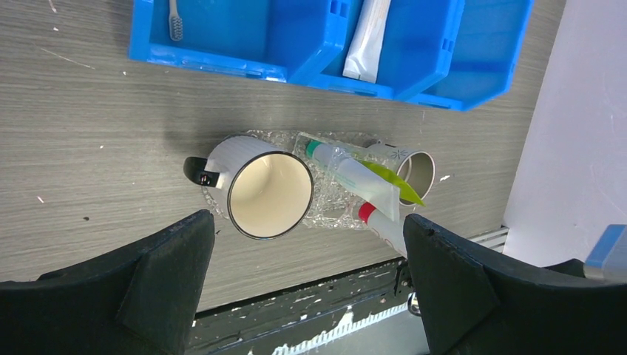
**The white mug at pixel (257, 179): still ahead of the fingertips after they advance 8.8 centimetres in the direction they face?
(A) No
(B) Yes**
B

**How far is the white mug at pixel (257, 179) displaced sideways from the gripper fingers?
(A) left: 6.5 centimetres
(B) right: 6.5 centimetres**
A

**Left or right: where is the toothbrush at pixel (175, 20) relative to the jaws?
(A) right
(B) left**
B

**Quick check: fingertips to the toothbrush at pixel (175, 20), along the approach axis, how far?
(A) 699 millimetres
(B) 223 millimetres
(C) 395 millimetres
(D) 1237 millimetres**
B

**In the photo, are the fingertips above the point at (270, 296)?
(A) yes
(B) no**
A

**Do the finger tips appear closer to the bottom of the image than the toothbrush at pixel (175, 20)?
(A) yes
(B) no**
A

